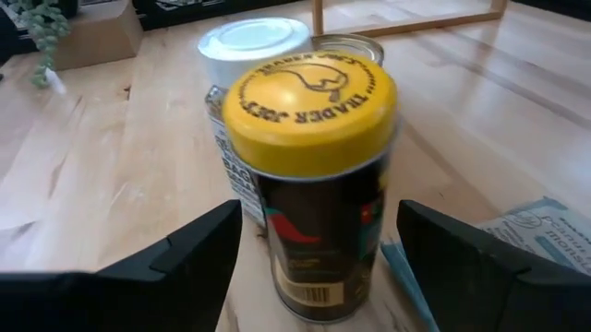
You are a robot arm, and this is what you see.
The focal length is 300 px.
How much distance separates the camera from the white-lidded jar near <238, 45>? about 111 mm
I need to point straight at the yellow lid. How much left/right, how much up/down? 7 mm left, 42 mm up
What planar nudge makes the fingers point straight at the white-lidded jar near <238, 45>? 31 mm left, 59 mm up
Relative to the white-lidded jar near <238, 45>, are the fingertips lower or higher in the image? lower
